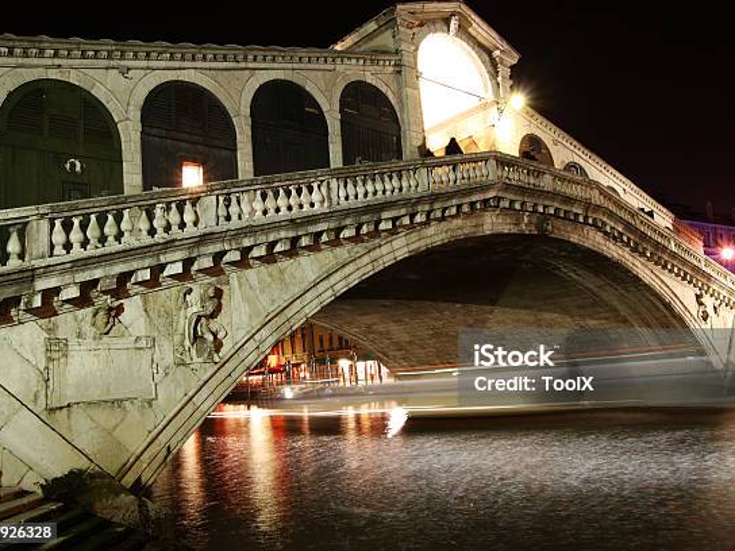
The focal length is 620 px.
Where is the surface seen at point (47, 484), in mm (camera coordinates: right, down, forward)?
(-4658, 3046, 9135)

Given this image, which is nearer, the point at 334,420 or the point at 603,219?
the point at 603,219

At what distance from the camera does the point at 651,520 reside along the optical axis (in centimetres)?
818

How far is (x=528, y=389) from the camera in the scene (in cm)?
3064

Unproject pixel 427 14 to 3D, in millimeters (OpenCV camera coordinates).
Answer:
(1949, -8457, 19924)

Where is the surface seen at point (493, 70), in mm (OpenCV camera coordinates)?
(4778, -7736, 23209)

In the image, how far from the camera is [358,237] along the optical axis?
1349cm

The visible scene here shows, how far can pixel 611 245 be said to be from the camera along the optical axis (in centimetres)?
2032

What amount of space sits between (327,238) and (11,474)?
6.76 m

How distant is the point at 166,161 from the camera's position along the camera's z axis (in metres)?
14.2

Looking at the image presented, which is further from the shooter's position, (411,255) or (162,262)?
(411,255)

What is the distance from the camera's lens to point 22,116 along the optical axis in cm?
1240

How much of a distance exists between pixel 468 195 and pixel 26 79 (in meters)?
10.0

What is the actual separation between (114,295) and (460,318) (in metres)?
19.3

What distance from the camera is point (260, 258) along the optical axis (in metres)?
11.9

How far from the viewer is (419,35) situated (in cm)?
1993

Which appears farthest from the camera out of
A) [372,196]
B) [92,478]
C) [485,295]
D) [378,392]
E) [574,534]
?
[378,392]

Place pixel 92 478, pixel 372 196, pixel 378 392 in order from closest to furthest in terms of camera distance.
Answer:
pixel 92 478
pixel 372 196
pixel 378 392

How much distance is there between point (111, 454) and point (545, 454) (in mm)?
9031

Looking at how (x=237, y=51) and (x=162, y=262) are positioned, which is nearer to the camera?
(x=162, y=262)

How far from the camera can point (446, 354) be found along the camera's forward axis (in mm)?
31638

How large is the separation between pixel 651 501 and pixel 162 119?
12382 millimetres

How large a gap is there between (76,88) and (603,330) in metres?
23.5
